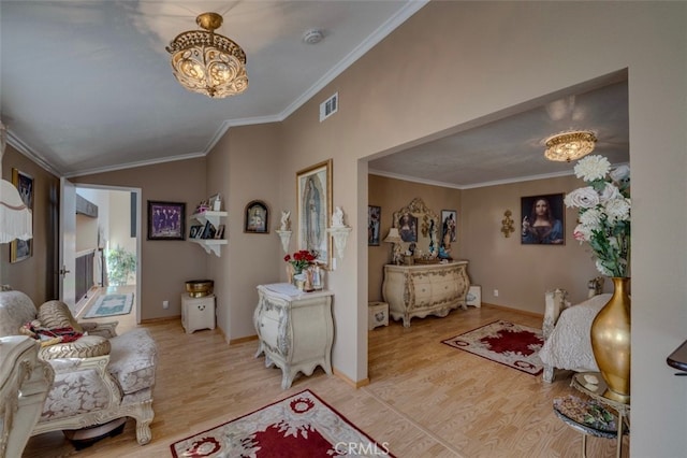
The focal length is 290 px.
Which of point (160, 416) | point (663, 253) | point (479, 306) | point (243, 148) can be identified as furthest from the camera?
point (479, 306)

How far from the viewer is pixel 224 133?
12.9ft

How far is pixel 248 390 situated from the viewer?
265cm

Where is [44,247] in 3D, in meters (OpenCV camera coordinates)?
(-3.76, 0.24, 3.62)

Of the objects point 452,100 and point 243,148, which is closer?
point 452,100

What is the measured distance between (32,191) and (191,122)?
73.0 inches

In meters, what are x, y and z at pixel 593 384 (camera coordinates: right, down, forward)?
(1.24, 0.77, 1.42)

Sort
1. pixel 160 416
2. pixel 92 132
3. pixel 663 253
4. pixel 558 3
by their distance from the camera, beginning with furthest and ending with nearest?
1. pixel 92 132
2. pixel 160 416
3. pixel 558 3
4. pixel 663 253

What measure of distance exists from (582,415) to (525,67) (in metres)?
1.85

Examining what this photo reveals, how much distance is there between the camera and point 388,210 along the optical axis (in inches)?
201

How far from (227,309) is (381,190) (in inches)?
120

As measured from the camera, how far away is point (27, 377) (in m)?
1.01

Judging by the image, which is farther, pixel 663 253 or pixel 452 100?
pixel 452 100

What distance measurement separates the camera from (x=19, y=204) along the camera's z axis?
1.48 meters

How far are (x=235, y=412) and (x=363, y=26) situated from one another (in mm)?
3276

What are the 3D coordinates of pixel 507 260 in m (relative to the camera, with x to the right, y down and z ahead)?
(3.20, 0.62, 5.62)

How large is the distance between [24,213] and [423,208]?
5247 millimetres

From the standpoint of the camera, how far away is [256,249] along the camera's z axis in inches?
152

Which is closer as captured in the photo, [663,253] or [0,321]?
[663,253]

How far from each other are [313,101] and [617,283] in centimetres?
312

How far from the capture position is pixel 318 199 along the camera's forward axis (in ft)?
10.7

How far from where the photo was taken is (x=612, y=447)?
6.59 feet

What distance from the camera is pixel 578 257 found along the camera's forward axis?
4711mm
